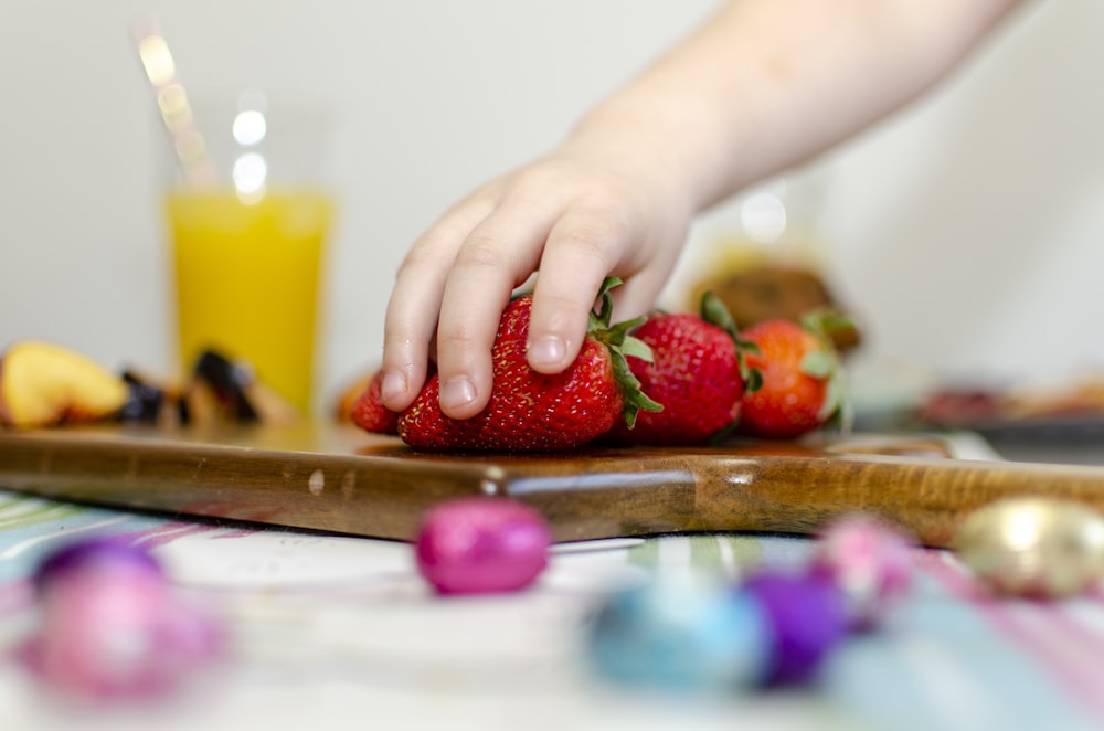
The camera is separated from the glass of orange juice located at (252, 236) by 72.5 cm.
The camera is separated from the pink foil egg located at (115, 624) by 26.1 cm.
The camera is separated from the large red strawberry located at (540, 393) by 36.9 cm.
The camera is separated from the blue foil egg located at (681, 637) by 26.1 cm.
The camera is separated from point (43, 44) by 86.4 cm.
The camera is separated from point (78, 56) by 86.7 cm.
